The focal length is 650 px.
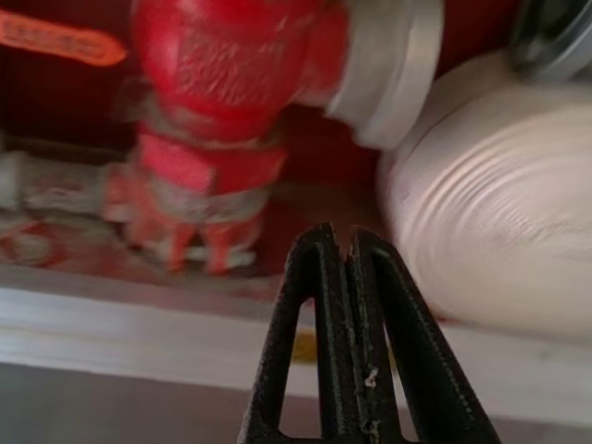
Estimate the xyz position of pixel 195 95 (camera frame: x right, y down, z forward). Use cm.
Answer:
(-5.3, -6.7, 35.5)

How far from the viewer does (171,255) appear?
1.384 feet

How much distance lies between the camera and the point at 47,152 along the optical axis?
0.50 m

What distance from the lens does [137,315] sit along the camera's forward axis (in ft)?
1.35

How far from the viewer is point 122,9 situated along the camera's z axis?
0.44 meters

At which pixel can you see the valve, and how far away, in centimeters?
(230, 30), 33.3 centimeters

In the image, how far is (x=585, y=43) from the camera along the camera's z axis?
350mm

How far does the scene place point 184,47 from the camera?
1.110ft

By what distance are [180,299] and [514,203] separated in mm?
220

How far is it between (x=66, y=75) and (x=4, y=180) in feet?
0.29

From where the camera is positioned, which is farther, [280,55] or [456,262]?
[456,262]

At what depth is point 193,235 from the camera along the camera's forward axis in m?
0.43

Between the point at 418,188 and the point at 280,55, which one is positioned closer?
the point at 280,55

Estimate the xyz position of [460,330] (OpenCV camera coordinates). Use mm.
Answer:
(115, 76, 452)

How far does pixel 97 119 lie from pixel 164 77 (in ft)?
0.52

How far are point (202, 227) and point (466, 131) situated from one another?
0.572ft

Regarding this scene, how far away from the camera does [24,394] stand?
0.47m
